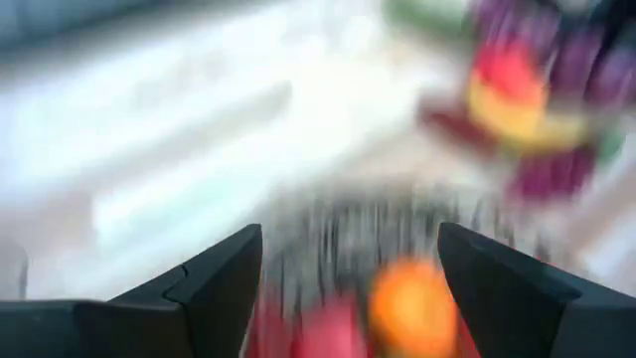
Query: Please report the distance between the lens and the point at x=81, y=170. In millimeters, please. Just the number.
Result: 355
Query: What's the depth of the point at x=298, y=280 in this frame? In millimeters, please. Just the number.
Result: 326
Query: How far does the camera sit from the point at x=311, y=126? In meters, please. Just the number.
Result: 0.413
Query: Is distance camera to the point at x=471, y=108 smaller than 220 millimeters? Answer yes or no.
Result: no
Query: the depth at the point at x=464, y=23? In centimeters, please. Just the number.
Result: 49.0
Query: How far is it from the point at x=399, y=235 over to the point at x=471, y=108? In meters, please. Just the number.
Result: 0.212
